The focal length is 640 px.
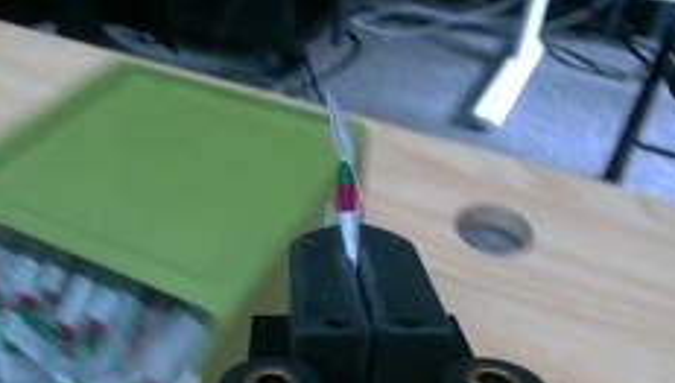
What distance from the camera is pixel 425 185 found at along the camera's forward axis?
1.501ft

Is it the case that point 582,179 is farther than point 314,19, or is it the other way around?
point 314,19

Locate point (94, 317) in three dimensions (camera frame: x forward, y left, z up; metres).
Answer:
(0.225, 0.090, -0.046)

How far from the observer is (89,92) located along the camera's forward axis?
11.50 inches

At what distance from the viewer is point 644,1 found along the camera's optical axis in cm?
197.8

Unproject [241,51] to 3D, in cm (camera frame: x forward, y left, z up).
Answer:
(165.5, 25.1, 35.6)

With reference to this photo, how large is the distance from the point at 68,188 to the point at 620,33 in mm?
2085

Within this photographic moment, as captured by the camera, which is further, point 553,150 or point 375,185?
point 553,150

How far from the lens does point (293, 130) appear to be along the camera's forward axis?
10.89 inches

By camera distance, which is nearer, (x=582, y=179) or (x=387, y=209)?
(x=387, y=209)

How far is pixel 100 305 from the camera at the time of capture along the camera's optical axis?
0.230 meters

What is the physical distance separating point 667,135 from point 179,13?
1203 mm

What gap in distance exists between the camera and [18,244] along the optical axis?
0.875ft

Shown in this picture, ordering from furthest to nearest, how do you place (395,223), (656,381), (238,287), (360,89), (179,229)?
1. (360,89)
2. (395,223)
3. (656,381)
4. (179,229)
5. (238,287)

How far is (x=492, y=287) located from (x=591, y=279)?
0.062 metres

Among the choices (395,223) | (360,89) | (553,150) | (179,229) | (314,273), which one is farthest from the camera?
(360,89)

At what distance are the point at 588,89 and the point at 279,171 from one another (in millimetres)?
1749

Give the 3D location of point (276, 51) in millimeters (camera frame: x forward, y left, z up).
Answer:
(1673, 162, 358)

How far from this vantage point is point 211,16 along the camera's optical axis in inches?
61.68

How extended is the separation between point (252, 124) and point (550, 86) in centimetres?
168.7

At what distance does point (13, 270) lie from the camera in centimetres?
25.0

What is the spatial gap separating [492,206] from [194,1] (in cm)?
126.4

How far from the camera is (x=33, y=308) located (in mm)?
231
